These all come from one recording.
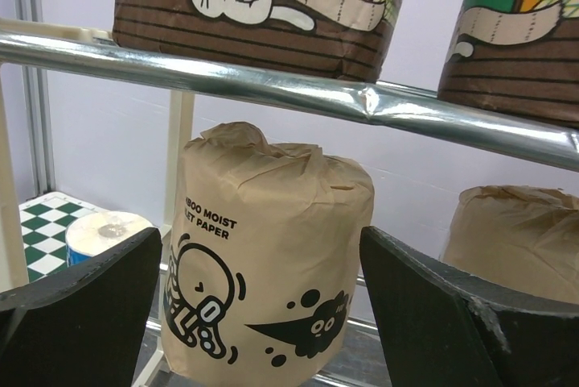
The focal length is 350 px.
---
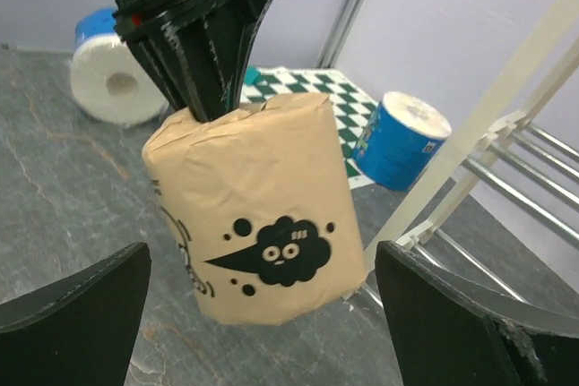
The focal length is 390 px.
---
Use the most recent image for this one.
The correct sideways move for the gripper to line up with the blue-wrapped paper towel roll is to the right.
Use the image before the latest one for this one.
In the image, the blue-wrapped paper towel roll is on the left.
